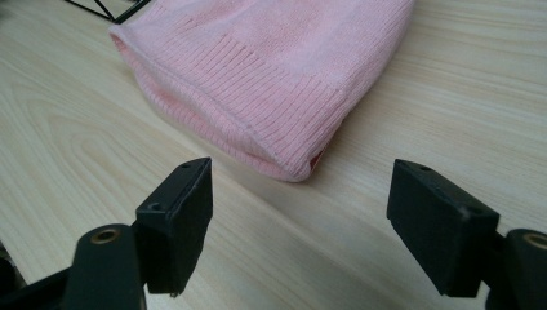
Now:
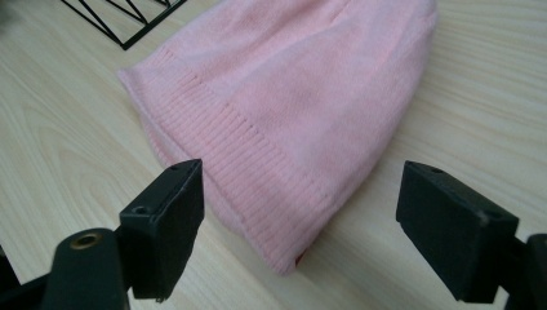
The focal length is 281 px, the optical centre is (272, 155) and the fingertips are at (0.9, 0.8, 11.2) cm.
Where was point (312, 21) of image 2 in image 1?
out of view
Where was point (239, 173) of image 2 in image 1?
[242, 92]
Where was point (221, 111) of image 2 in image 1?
[219, 42]
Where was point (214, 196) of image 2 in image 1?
[217, 112]
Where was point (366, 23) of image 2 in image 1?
out of view
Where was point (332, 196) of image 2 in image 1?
[343, 90]
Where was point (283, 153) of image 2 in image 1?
[286, 71]
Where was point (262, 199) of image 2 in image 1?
[269, 109]
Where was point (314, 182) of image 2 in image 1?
[322, 82]
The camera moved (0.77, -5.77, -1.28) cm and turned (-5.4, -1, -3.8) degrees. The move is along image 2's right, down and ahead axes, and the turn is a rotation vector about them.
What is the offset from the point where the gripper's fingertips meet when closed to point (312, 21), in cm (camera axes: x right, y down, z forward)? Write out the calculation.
In image 1: out of view, so can't triangulate
Estimated depth ≈ 20.3 cm
Right of the camera ≈ 3.0 cm
Down from the camera ≈ -9.8 cm
From the fingertips = (right, down, depth) - fingertips = (3.0, -9.8, 20.3) - (0.9, 0.8, 11.2) = (2.1, -10.6, 9.1) cm
Between the fingers? no
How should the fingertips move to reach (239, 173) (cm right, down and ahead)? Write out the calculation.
In image 1: (242, 92)
Lens distortion: small
Without the rotation = (242, 92) rotated by (5.4, 1, 3.8) degrees = (251, 62)
Parallax in y = 62 - 173 = -111 px
Pixels from centre = 62 - 155 = -93 px
Depth = (focal length * move down - pixels from centre * move ahead) / parallax = (281 * (-5.77) - (-93) * (-1.28)) / (-111) = (-1621.37 - 119.04) / (-111) = -1740.41 / (-111) = 15.7 cm
Right of the camera = (x - centre x) * depth / focal length = (239 - 272) * 15.7 / 281 = -1.8 cm
Down from the camera = (y - centre y) * depth / focal length = (173 - 155) * 15.7 / 281 = 1.0 cm
From the fingertips = (right, down, depth) - fingertips = (-1.8, 1.0, 15.7) - (0.9, 0.8, 11.2) = (-2.7, 0.2, 4.5) cm
Between the fingers? no
